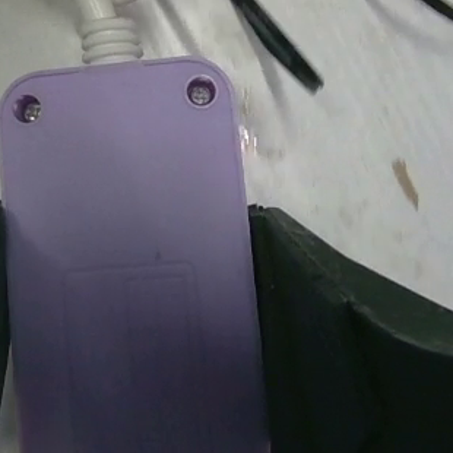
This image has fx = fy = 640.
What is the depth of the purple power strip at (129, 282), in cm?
12.7
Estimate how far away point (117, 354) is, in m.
0.124
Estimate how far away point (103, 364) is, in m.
0.124
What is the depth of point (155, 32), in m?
0.164
